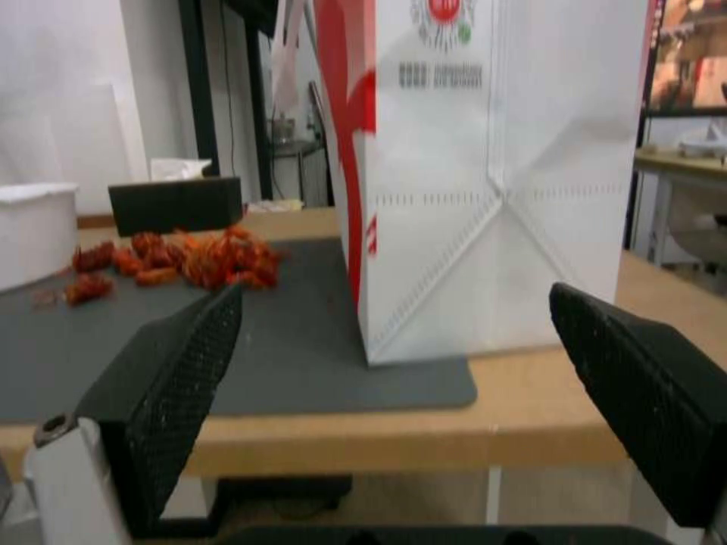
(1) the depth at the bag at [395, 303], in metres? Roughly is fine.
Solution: It's about 0.28 m away.
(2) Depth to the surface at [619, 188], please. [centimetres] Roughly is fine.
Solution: Approximately 27 cm.
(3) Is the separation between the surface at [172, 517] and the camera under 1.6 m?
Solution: yes
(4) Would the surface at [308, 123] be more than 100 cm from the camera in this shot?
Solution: yes
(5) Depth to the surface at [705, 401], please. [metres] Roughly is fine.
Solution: It's about 0.07 m away.
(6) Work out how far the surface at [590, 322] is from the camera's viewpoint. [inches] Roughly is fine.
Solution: 4 in or so.
